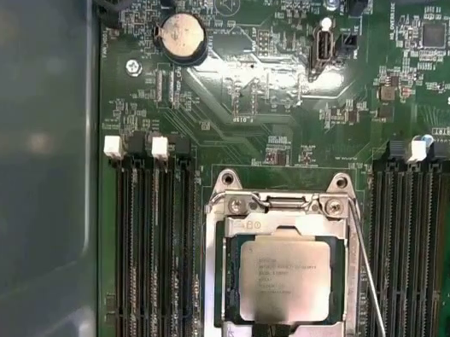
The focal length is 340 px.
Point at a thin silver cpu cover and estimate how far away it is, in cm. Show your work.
Position in the image: (283, 273)
Edges: (240, 281), (330, 281)
Size in the image = 330 - 240 = 90 px
Real size ~ 4.2 cm
Distance = focal length * real size / size in the image = 340 * 4.2 / 90 = 15.9 cm
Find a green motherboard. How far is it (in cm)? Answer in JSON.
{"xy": [249, 111], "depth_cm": 16.4}
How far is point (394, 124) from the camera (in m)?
0.167
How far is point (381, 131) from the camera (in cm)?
16.7
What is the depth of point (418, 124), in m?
0.167
